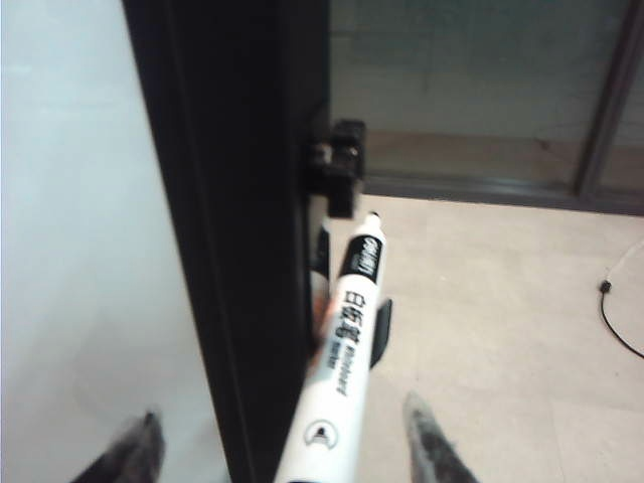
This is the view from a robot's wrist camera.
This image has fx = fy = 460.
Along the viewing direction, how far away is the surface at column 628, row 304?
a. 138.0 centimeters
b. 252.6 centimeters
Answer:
a
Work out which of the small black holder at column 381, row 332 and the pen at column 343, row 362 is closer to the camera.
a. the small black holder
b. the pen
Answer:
b
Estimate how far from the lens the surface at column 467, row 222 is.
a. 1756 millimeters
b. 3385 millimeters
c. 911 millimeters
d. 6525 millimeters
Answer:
a
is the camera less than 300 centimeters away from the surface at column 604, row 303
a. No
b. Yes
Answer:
b
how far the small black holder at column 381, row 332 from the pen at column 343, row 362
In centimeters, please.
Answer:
2.8 centimeters
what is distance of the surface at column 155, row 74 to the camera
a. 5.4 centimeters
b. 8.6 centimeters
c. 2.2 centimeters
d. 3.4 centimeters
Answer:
b
